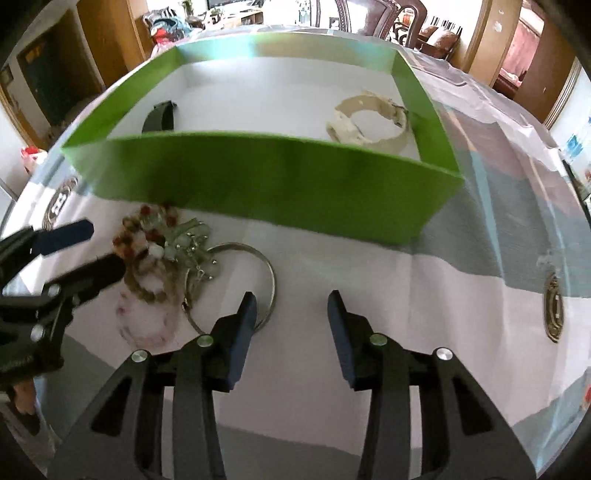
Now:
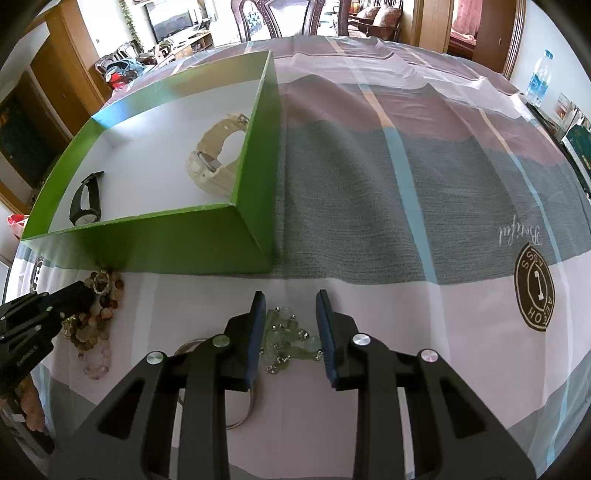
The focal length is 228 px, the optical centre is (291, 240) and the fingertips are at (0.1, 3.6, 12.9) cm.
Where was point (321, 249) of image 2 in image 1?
[441, 236]
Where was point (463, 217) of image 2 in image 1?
[518, 240]
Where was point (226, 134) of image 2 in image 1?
[356, 109]
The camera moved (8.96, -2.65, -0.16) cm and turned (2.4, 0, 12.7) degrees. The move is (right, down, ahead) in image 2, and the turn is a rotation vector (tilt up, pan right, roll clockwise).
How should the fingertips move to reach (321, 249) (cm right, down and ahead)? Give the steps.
Same point in image 1: (441, 236)
Lens distortion: too large to triangulate
Depth ≈ 14.7 cm
Right of the camera = (x - centre x) * depth / focal length = (321 - 291) * 14.7 / 228 = 1.9 cm
Down from the camera = (y - centre y) * depth / focal length = (249 - 240) * 14.7 / 228 = 0.6 cm
From the fingertips = (right, down, depth) - fingertips = (1.9, 0.6, 14.7) - (0.1, 3.6, 12.9) = (1.8, -3.0, 1.8) cm
Would closing now pinch that exact spot? no
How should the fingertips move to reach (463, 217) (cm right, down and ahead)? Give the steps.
Same point in image 1: (518, 240)
Lens distortion: too large to triangulate
Depth ≈ 14.6 cm
Right of the camera ≈ 14.0 cm
Down from the camera ≈ -1.9 cm
From the fingertips = (right, down, depth) - fingertips = (14.0, -1.9, 14.6) - (0.1, 3.6, 12.9) = (13.9, -5.5, 1.7) cm
Would closing now pinch that exact spot? no
